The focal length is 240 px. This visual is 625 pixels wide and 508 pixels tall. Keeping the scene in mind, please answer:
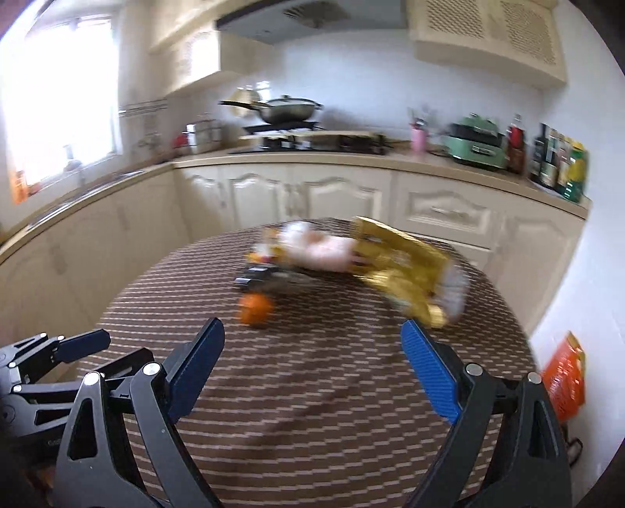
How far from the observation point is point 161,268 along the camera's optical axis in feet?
1.171

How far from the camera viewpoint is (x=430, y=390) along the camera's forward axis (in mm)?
76

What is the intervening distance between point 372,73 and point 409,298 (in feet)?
4.329

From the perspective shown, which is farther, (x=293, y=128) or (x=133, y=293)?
(x=293, y=128)

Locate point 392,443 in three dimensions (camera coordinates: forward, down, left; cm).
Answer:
(13.0, 13.9, -6.0)

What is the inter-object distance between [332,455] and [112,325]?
0.307 m

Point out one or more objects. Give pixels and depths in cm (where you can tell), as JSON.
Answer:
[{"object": "counter", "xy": [352, 160], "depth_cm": 78.7}, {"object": "gold foil bag", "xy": [402, 270], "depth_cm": 24.3}, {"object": "green appliance", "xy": [475, 147], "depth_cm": 65.6}, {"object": "orange bag", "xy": [566, 383]}, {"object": "pale pink wrapper", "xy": [324, 250], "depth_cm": 29.9}]

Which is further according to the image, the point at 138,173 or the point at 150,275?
the point at 138,173

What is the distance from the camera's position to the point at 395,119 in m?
1.097

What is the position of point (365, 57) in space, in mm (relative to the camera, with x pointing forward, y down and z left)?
(981, -1092, -300)

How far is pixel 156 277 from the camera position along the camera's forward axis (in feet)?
1.099

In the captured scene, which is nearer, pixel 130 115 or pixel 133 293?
pixel 133 293

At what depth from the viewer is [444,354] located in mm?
78

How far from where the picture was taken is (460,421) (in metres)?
0.046

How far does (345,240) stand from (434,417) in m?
0.217

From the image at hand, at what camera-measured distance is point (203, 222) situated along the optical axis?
1.323 metres

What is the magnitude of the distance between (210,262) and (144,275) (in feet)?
0.411

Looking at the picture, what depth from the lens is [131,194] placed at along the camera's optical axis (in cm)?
99.1
